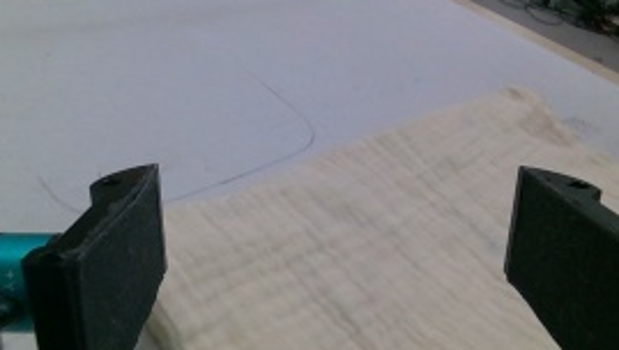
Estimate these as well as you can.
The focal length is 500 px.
Give the depth of pixel (373, 88) relative to the camera. Tell me briefly. Answer: Around 14 in.
From this vantage point, how far off is pixel (130, 208)? Tell me briefly. Answer: Around 3 in.
What's nearer the camera in this picture, pixel (166, 330) or pixel (406, 14)? Answer in a sentence. Answer: Pixel (166, 330) is nearer the lens.
